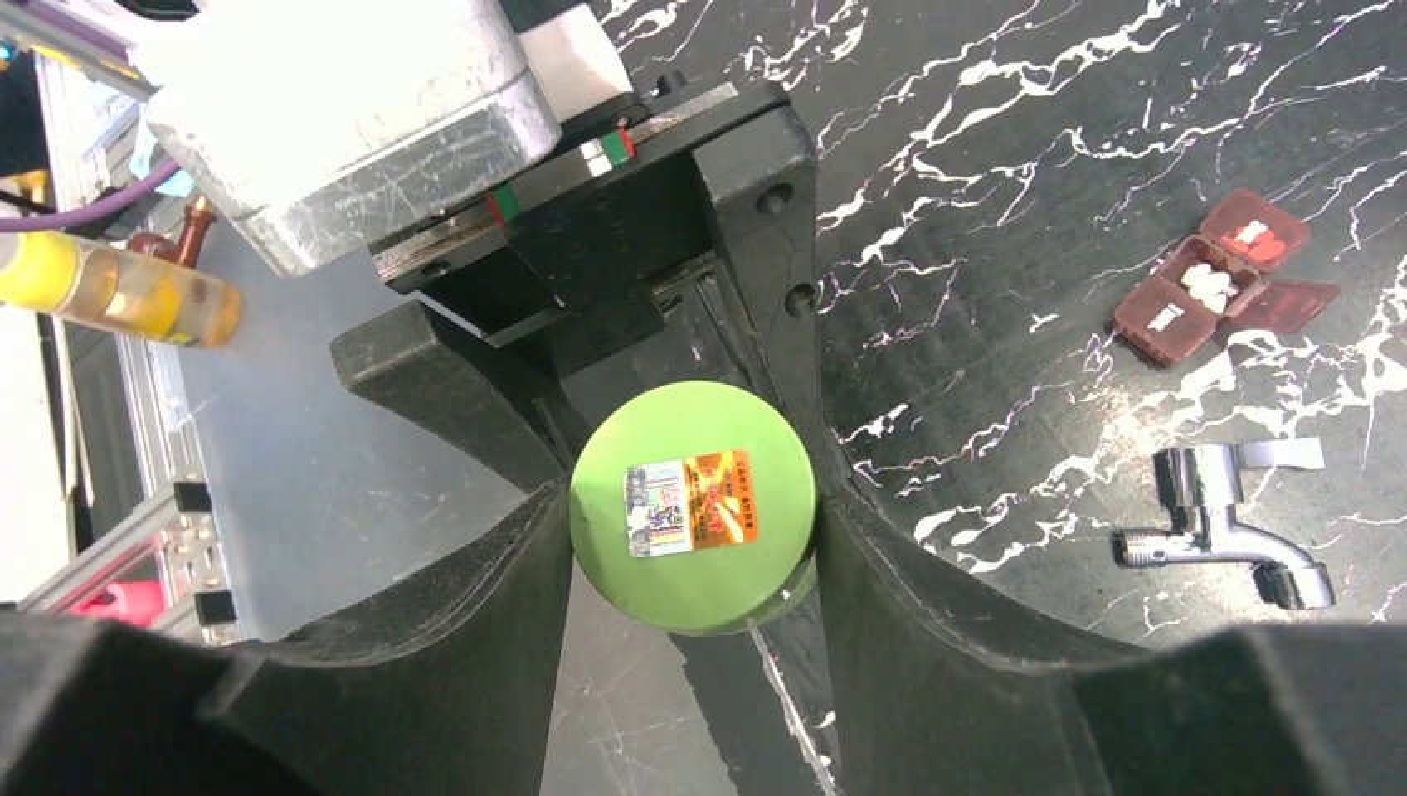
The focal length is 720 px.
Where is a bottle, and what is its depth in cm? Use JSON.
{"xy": [110, 289], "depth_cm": 59.7}
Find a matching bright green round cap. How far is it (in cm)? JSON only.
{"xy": [696, 592], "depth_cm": 13.4}
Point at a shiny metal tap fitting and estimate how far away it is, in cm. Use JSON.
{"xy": [1198, 471], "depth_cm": 33.7}
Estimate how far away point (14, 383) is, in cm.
201.0
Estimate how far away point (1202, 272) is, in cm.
36.4
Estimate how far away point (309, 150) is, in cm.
8.2
